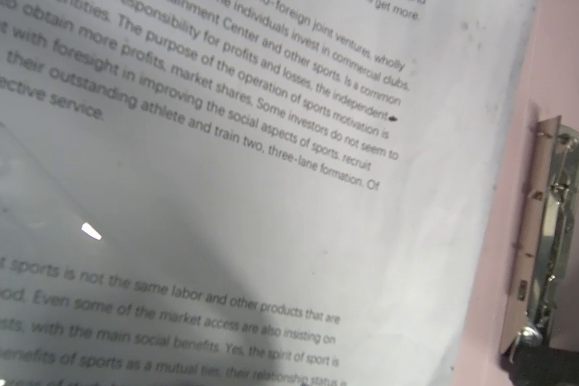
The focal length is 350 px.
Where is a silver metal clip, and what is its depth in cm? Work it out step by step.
Pixel: (556, 165)
Edges: (526, 344), (564, 126)
Span in pixels = √((564 - 526)² + (344 - 126)²) = 221 px
Physical span ≈ 9.1 cm
Depth = focal length × physical span / span in pixels = 350 × 9.1 / 221 = 14.4 cm
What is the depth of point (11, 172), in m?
0.08
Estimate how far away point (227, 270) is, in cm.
10.0
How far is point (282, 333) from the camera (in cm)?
10.6
